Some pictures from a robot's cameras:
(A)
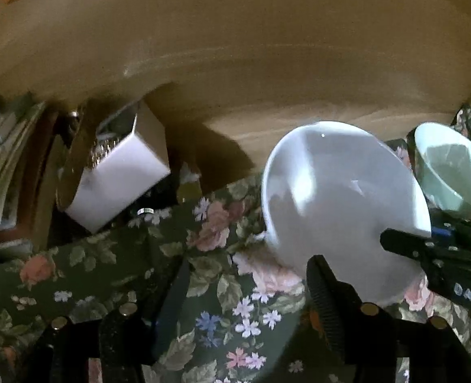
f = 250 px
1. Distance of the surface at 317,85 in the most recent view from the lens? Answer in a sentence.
The camera is separated from the surface at 317,85 in the most recent view by 201 mm.
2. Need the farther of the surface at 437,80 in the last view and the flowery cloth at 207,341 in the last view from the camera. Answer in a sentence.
Checking the surface at 437,80 in the last view against the flowery cloth at 207,341 in the last view, the farther from the camera turns out to be the surface at 437,80 in the last view.
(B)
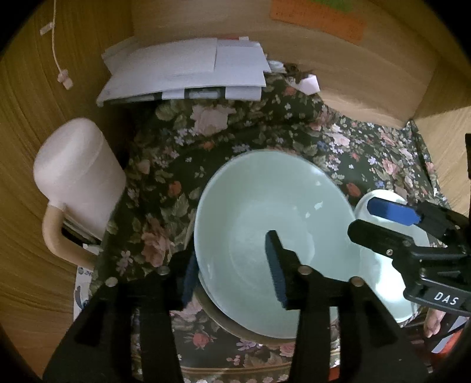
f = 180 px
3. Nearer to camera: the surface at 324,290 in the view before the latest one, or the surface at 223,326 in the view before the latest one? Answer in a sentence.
Weighing the surface at 324,290 in the view before the latest one against the surface at 223,326 in the view before the latest one for camera distance, the nearer is the surface at 324,290 in the view before the latest one.
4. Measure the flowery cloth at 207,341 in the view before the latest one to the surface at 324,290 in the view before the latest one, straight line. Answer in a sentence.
The flowery cloth at 207,341 in the view before the latest one and the surface at 324,290 in the view before the latest one sit about 104 mm from each other.
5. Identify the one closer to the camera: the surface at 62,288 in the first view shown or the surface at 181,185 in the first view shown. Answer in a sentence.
Between the surface at 181,185 in the first view shown and the surface at 62,288 in the first view shown, the nearer to the camera turns out to be the surface at 62,288 in the first view shown.
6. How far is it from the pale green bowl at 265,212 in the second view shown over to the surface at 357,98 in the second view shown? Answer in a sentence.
Between the pale green bowl at 265,212 in the second view shown and the surface at 357,98 in the second view shown, the distance is 431 mm.
